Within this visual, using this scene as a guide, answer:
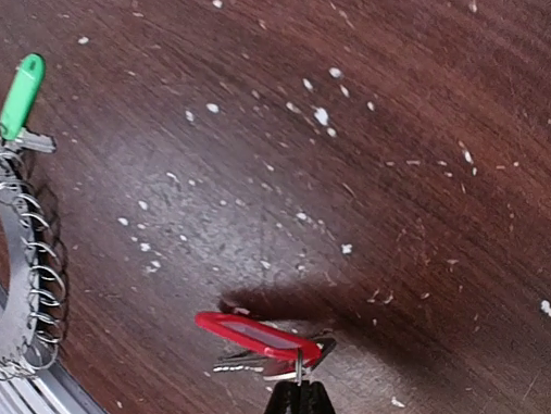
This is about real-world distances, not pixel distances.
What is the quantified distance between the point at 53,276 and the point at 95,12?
0.13 metres

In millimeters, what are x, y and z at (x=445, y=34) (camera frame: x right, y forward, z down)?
(55, 103, -57)

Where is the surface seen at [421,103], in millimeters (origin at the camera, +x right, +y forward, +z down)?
(46, 108, -33)

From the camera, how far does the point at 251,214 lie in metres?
0.13

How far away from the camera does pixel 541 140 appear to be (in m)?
0.10

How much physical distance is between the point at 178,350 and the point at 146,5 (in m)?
0.15

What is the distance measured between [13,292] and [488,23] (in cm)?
25.2

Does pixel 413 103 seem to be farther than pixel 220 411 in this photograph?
No

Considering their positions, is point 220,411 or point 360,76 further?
point 220,411

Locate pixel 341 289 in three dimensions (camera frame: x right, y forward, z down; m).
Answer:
(0.022, 0.121, 0.028)

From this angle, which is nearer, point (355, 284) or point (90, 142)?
point (355, 284)

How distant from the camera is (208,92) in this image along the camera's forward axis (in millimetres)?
130

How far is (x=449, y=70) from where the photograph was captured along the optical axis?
10.4 centimetres

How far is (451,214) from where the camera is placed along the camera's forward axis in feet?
0.35

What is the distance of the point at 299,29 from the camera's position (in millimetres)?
117

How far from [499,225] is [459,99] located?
0.140 ft

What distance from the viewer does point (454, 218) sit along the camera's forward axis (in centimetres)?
10.8

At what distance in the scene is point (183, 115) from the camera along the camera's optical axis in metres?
0.13

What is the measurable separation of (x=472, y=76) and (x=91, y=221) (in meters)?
0.16

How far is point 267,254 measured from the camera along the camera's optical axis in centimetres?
12.8

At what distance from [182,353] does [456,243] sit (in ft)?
0.38
